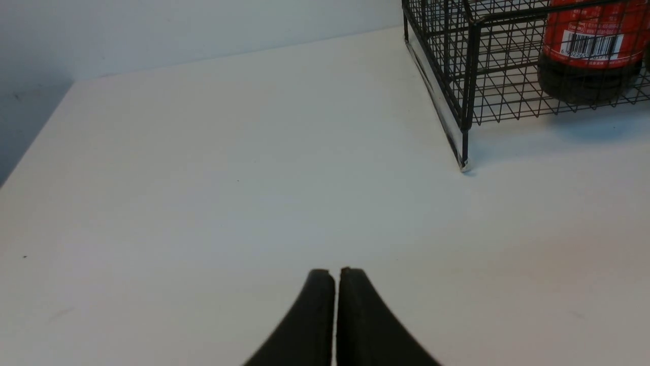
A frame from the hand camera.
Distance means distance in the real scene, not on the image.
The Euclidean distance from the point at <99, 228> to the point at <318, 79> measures 26.6 cm.
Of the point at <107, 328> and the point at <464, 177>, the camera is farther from the point at <464, 177>.
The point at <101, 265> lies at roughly 32.8 cm from the camera.
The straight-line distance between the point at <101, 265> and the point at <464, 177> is 27.5 cm.
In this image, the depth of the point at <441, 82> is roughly 37.5 cm.
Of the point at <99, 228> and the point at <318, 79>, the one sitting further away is the point at <318, 79>.
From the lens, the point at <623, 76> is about 31.3 cm away.
